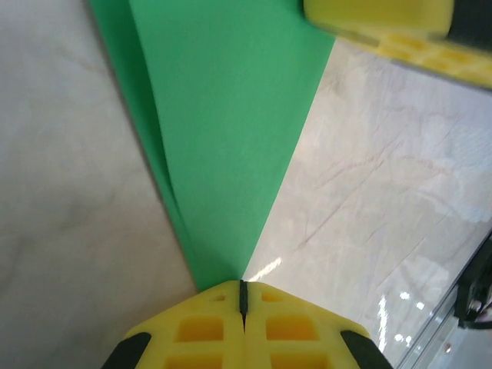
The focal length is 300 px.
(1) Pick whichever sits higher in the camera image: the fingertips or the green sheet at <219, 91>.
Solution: the green sheet at <219, 91>
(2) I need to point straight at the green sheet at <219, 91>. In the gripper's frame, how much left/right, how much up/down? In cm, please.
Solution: left 0.6, up 6.1
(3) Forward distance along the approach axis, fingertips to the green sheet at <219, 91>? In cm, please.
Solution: 0.6
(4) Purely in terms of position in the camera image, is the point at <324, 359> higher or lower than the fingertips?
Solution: lower
